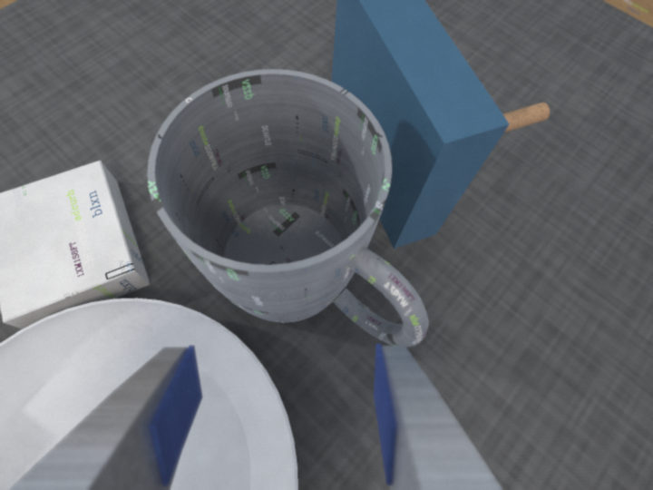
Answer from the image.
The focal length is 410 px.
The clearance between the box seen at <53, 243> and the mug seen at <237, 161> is 3.8 centimetres.
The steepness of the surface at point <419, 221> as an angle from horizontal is 90 degrees.
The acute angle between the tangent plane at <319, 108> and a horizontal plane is 89 degrees.
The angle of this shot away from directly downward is 24 degrees.
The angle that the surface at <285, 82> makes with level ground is 90 degrees.
